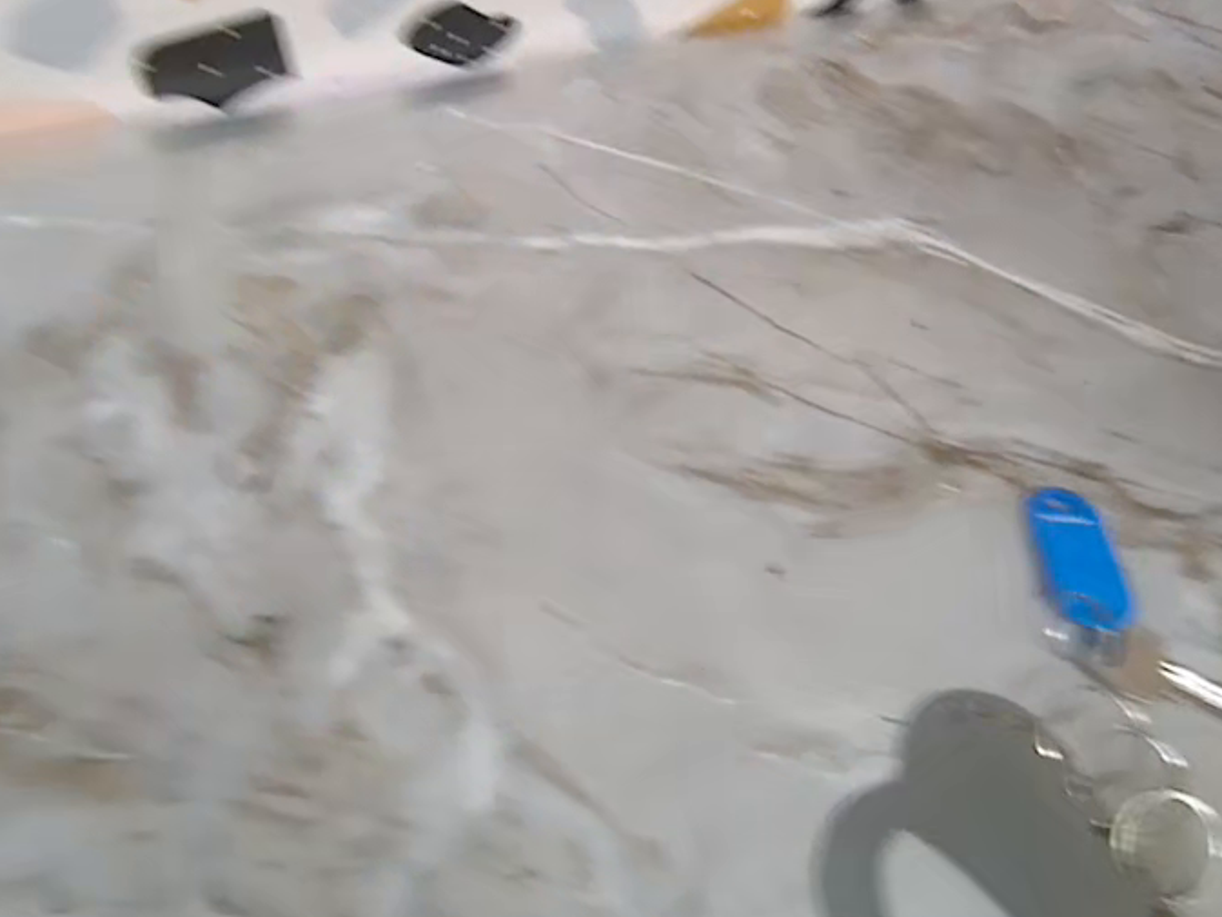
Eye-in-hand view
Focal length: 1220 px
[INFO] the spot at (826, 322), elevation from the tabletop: 0.00 m.
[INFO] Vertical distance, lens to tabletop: 0.27 m.
